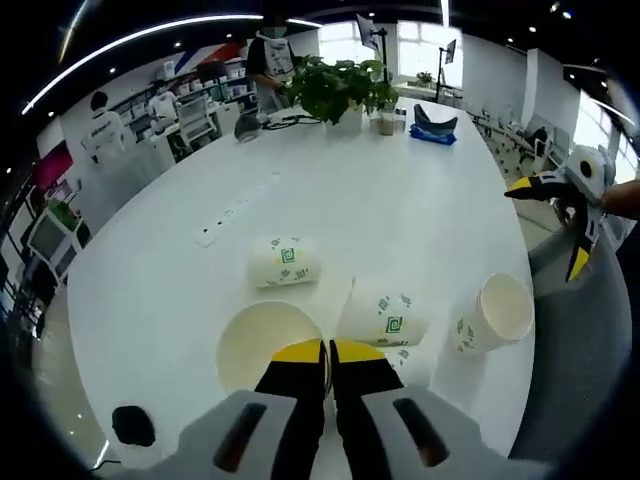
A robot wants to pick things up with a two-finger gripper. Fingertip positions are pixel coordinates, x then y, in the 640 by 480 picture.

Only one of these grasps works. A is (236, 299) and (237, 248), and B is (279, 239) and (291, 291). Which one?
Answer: B

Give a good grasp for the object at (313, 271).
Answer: [[306, 236], [320, 290]]

